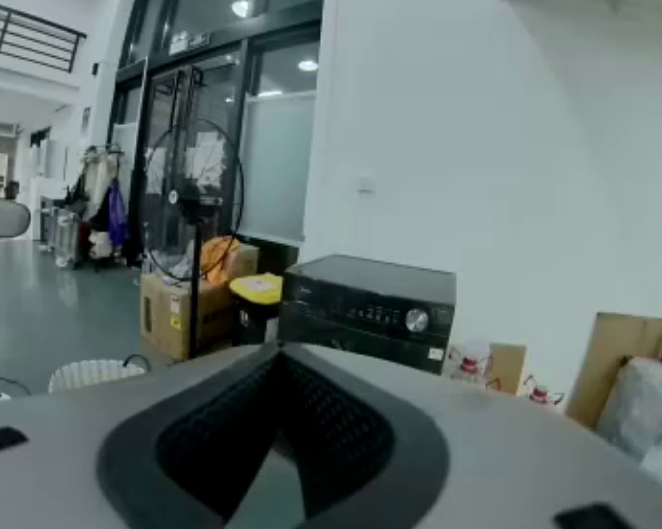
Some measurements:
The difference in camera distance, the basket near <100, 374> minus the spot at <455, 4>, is -1.0 feet.
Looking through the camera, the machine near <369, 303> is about 3.1 feet away.
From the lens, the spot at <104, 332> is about 5.8 feet away.
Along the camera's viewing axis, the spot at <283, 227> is 7.6 feet out.
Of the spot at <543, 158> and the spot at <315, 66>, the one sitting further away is the spot at <315, 66>.
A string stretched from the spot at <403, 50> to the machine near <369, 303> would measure 4.8 feet.
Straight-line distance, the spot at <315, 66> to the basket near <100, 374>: 8.2 feet.
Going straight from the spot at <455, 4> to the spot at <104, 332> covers 10.5 feet.
